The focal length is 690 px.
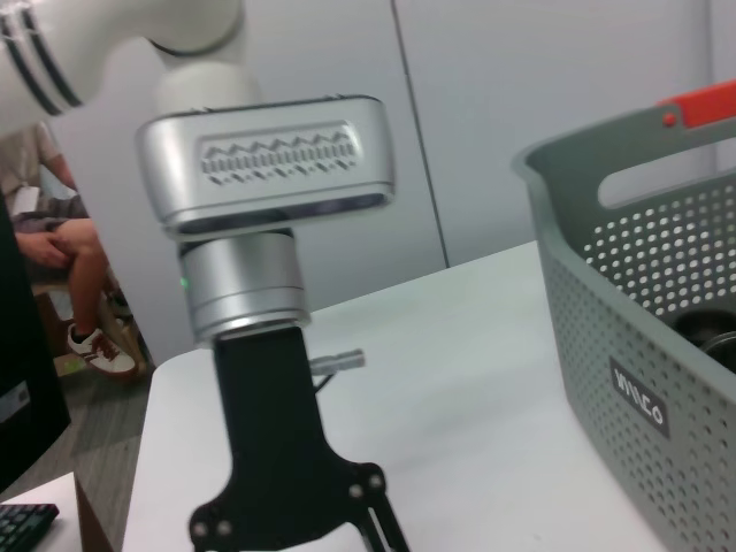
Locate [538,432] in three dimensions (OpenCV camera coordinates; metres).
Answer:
(0.118, 0.110, 0.504)

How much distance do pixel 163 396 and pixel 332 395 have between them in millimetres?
186

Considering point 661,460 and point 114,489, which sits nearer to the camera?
point 661,460

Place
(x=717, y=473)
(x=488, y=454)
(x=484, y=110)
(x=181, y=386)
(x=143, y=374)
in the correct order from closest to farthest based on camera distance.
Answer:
(x=717, y=473), (x=488, y=454), (x=181, y=386), (x=484, y=110), (x=143, y=374)

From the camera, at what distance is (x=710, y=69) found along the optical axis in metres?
0.810

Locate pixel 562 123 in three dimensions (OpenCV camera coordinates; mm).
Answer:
(220, -184, 820)

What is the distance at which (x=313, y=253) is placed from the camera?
84.7 centimetres

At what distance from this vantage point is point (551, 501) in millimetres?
444

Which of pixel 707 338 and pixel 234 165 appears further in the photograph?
pixel 707 338

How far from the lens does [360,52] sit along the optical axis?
76.0 centimetres

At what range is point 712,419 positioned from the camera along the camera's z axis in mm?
293

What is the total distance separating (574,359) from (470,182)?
41.5cm

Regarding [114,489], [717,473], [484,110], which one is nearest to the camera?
[717,473]

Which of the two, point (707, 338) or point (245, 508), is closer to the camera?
point (245, 508)

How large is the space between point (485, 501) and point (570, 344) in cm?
11.7

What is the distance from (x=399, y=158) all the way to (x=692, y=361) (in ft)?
1.847

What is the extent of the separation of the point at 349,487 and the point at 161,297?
560 mm

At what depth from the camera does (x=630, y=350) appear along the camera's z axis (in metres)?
0.348

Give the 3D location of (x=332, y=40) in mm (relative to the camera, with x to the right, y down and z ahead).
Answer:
(-45, -257, 752)

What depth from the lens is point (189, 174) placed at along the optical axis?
316 millimetres

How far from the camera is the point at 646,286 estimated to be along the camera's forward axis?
53.9cm

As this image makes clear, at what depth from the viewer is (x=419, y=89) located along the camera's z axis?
784 mm

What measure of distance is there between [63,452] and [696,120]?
1.877 meters
